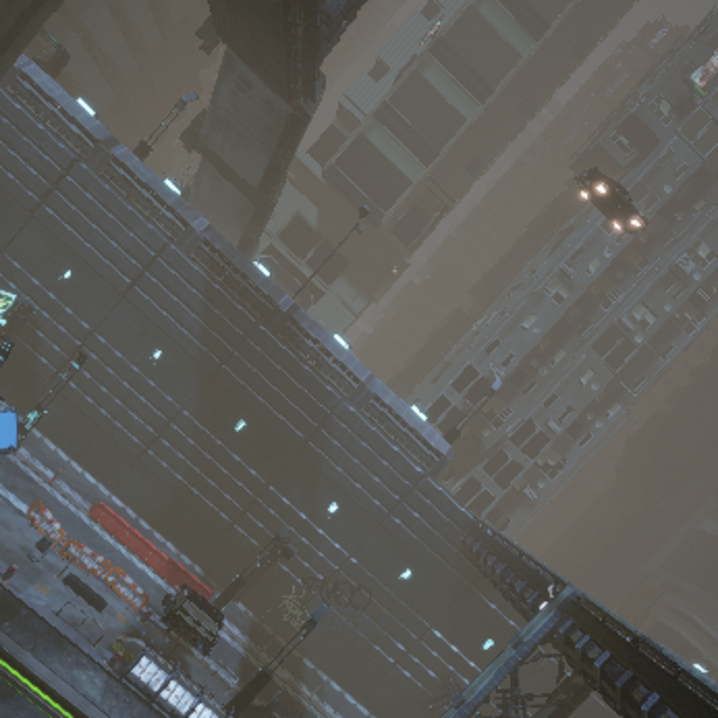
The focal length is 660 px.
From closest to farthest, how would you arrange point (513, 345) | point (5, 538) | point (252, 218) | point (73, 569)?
1. point (5, 538)
2. point (73, 569)
3. point (252, 218)
4. point (513, 345)

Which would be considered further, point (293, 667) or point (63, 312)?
point (63, 312)

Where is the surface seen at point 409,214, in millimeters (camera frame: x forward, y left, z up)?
(56634, -3890, 11044)

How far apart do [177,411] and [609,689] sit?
24.5 metres

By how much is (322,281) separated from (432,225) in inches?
521

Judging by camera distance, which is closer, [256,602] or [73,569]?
[73,569]

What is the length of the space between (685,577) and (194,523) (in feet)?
144

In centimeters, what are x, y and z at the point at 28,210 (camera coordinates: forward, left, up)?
(3438, 1681, 724)

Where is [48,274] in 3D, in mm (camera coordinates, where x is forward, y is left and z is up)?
(34473, 16022, 4104)

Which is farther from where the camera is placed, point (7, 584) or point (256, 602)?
point (256, 602)

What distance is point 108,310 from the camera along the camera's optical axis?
34625 mm

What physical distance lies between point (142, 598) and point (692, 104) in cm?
5108

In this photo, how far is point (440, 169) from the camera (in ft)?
185

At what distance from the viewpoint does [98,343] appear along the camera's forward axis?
113ft

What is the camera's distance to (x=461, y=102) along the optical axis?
5413 centimetres

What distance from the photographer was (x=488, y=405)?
51811 mm

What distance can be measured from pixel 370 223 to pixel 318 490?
2666cm

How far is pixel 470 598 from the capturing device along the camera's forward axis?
3518 cm

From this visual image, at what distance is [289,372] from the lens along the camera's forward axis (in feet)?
115

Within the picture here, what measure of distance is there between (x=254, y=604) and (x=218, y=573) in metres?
2.60

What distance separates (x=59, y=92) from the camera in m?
35.7

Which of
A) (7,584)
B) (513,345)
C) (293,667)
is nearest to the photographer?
(7,584)

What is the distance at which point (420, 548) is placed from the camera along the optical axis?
35104 mm
